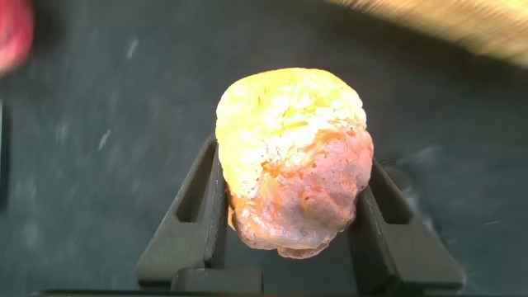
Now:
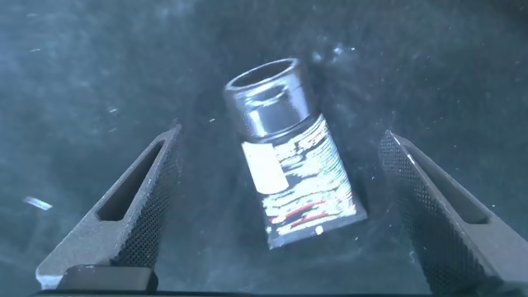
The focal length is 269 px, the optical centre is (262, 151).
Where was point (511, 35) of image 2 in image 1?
out of view
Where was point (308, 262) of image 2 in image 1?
out of view
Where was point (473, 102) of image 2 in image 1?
out of view
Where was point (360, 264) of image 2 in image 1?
out of view
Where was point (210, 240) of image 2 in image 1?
out of view
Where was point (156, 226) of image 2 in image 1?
on the gripper
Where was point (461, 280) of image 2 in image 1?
on the gripper
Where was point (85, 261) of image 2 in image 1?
on the gripper
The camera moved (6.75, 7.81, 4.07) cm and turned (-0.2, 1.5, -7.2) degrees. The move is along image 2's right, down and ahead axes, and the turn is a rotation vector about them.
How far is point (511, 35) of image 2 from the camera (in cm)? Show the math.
Match in image 1: out of view, so can't triangulate
Depth by eye ≈ 15.7 cm
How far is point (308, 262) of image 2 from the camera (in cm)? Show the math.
Match in image 1: out of view, so can't triangulate
Depth by eye ≈ 20.8 cm
